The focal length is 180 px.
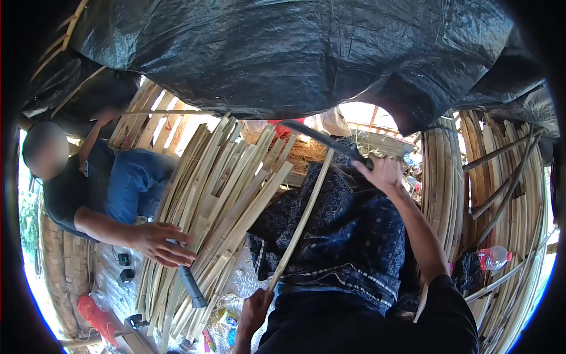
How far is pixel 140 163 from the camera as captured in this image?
51.5 centimetres

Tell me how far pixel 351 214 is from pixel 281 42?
55.2cm

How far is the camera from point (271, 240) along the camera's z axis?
590 mm

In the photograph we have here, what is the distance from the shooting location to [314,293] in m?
0.396

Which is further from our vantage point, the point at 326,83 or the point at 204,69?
the point at 326,83

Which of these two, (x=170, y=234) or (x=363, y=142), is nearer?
(x=170, y=234)

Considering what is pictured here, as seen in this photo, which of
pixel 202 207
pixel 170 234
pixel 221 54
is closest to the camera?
pixel 170 234

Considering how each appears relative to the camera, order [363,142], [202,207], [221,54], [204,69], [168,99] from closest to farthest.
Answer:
[221,54] < [204,69] < [202,207] < [168,99] < [363,142]

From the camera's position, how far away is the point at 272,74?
0.509 meters

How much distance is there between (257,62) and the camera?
45.4 cm

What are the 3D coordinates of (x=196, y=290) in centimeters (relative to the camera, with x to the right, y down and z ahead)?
(-33.7, 39.9, 52.2)

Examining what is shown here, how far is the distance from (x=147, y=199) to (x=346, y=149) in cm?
89.9

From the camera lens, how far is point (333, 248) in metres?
0.475

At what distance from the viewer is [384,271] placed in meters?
0.415

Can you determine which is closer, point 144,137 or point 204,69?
point 204,69

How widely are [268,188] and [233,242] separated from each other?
0.743 ft

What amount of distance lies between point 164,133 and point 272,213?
783 millimetres

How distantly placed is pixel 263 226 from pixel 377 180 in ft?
1.314

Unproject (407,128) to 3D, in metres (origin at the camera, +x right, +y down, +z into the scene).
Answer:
(0.534, -0.241, 0.657)

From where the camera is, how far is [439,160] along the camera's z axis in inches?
19.02

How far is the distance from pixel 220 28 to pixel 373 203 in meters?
0.668

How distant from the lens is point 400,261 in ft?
1.456

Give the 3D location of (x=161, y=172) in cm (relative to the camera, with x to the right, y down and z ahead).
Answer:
(-58.4, -4.6, 68.9)
